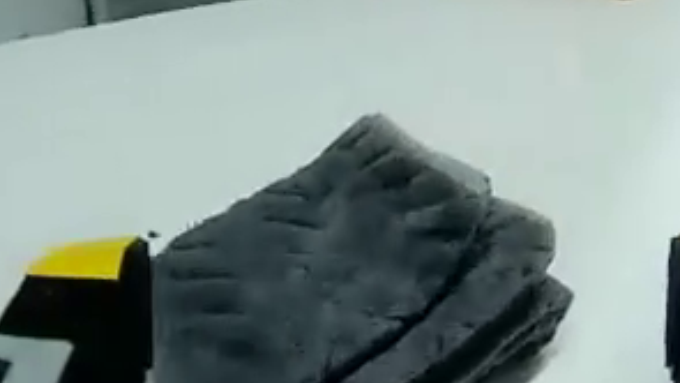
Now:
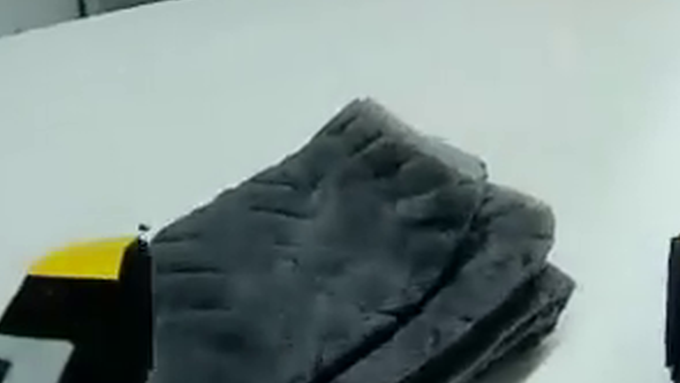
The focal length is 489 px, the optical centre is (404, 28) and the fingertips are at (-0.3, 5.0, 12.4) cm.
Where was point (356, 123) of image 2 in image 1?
[366, 138]
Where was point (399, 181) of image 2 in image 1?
[409, 193]
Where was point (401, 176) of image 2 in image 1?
[411, 189]
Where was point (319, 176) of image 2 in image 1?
[330, 187]
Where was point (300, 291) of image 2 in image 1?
[307, 299]
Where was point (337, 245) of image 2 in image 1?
[347, 254]
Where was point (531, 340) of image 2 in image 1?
[529, 349]
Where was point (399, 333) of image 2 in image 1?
[404, 338]
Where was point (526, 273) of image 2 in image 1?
[526, 283]
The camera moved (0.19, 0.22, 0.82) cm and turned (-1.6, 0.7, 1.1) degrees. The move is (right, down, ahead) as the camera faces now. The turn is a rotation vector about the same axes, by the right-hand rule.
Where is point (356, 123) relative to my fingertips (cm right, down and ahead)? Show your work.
Match in image 1: (366, 138)
Lens distortion: small
With the camera's turn undone = (366, 138) rotated by (1.6, -0.7, -1.1) degrees = (362, 125)
Disparity in x = 362 - 356 = 6 px, too small to triangulate
Depth by eye: about 21.0 cm
Right of the camera = (x - centre x) * depth / focal length = (356 - 404) * 21.0 / 489 = -2.1 cm
Down from the camera = (y - centre y) * depth / focal length = (123 - 28) * 21.0 / 489 = 4.1 cm
From the fingertips = (right, down, depth) - fingertips = (-2.1, 4.1, 21.0) - (-0.3, 5.0, 12.4) = (-1.8, -0.9, 8.6) cm
Between the fingers? no
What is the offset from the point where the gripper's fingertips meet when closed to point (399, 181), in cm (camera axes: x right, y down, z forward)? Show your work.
Match in image 1: (409, 193)
Lens distortion: small
With the camera's turn undone = (409, 193) rotated by (1.6, -0.7, -1.1) degrees = (406, 178)
Disparity in x = 406 - 399 = 7 px, too small to triangulate
Depth by eye: about 18.0 cm
Right of the camera: about -0.2 cm
Down from the camera: about 5.8 cm
From the fingertips = (right, down, depth) - fingertips = (-0.2, 5.8, 18.0) - (-0.3, 5.0, 12.4) = (0.1, 0.8, 5.6) cm
Between the fingers? no
